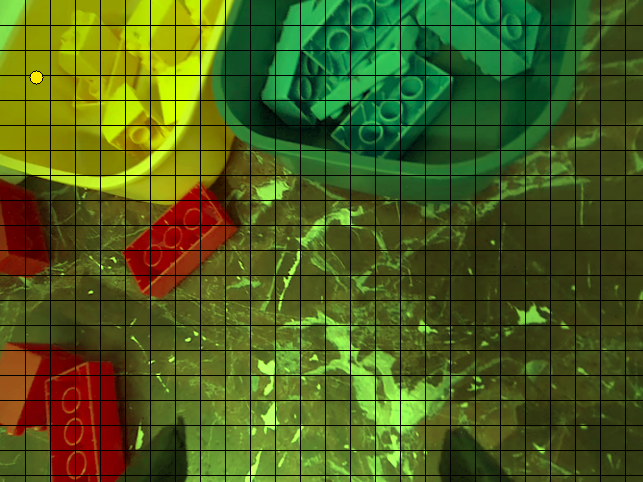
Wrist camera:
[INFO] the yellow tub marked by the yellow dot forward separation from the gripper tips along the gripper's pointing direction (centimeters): 23
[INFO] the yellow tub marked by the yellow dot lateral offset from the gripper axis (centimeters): left by 19
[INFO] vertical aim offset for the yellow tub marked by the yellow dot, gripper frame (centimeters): up by 5
